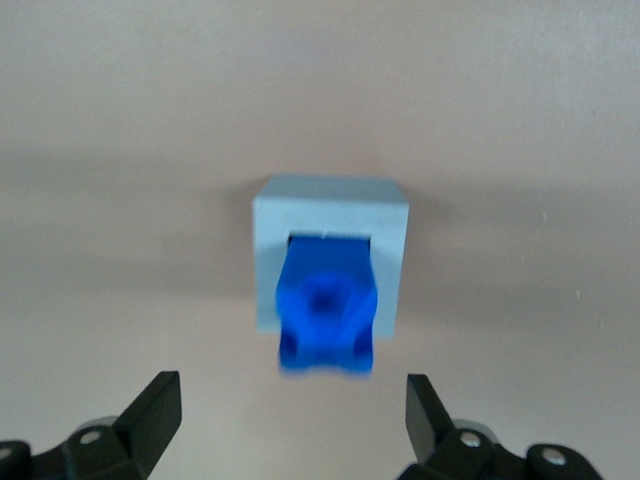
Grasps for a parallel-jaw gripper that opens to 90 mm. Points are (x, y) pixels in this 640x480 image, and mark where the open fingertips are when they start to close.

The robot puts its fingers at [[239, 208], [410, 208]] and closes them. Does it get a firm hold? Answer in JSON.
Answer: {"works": false, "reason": "misses"}

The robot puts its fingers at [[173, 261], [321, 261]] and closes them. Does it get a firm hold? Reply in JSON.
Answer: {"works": false, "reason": "finger_hits_object"}

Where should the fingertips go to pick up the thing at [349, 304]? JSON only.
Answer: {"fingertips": [[252, 305], [400, 305]]}

